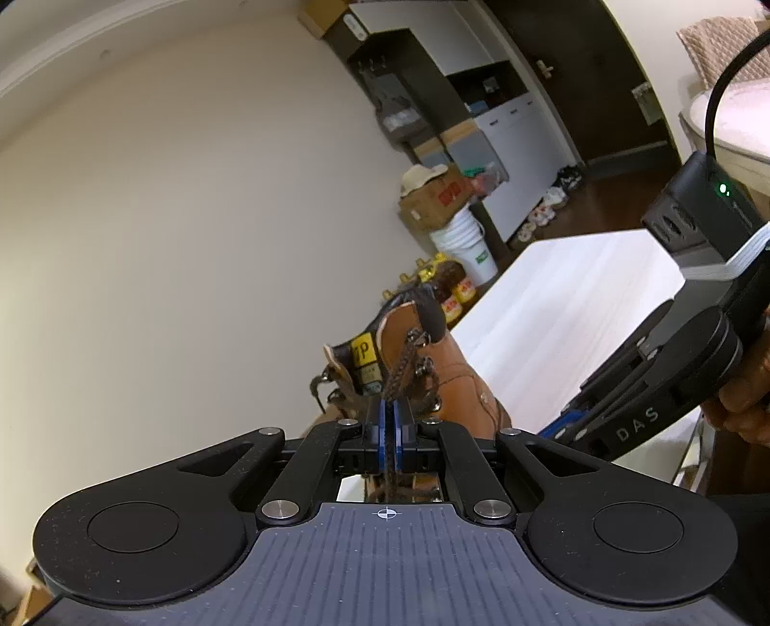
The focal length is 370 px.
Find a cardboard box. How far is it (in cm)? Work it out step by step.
Pixel: (431, 205)
Endpoints: (424, 185), (449, 220)
Span in pixels = sqrt((449 - 424)^2 + (220 - 185)^2) = 43 px
Physical span ≈ 26.2 cm
Depth = focal length * physical span / span in pixels = 370 * 26.2 / 43 = 225.4 cm
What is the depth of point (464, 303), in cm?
213.2
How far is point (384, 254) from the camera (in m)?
2.240
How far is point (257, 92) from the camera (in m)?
1.778
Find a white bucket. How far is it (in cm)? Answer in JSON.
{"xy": [461, 238], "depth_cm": 221.0}
